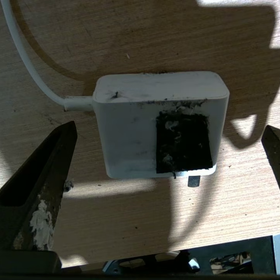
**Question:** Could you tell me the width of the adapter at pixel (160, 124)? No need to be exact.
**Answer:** Side to side, the width of the adapter at pixel (160, 124) is about 54 mm.

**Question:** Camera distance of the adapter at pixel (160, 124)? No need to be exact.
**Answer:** The photo places the adapter at pixel (160, 124) at a depth of 108 mm.

